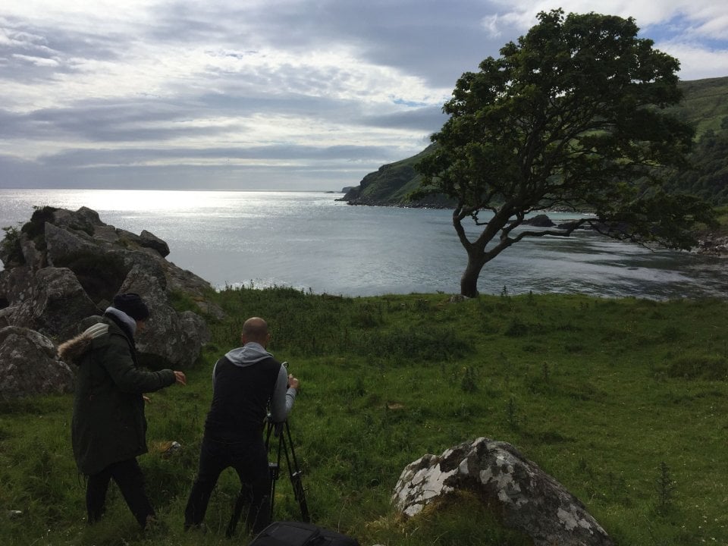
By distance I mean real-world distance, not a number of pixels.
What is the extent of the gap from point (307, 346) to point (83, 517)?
1126cm

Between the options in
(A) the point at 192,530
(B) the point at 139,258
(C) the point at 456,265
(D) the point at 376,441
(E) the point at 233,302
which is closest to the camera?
(A) the point at 192,530

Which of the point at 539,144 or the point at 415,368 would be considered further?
the point at 539,144

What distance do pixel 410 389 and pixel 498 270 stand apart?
4511cm

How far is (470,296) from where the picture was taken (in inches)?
1120

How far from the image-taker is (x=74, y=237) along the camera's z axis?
2005cm

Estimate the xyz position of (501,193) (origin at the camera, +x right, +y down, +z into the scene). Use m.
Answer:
(8.02, -4.62, 27.44)

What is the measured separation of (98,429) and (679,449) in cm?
1115

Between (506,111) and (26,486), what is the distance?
22.9 meters

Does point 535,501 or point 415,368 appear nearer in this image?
point 535,501

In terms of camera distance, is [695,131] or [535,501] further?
[695,131]

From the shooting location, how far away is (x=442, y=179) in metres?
27.5

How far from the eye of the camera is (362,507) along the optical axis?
683cm

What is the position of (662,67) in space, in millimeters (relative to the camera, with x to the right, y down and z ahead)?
(13897, -9589, 21922)

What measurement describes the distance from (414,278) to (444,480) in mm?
43408

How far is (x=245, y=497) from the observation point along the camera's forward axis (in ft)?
18.5

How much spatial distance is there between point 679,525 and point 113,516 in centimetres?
785

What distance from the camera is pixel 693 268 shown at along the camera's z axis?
59500mm

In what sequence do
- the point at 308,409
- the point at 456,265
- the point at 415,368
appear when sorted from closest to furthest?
the point at 308,409 → the point at 415,368 → the point at 456,265

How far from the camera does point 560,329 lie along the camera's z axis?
66.3 ft

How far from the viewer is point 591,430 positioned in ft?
36.6

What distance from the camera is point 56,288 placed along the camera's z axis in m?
14.7

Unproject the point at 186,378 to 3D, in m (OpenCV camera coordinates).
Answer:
(-5.40, 3.20, 14.34)
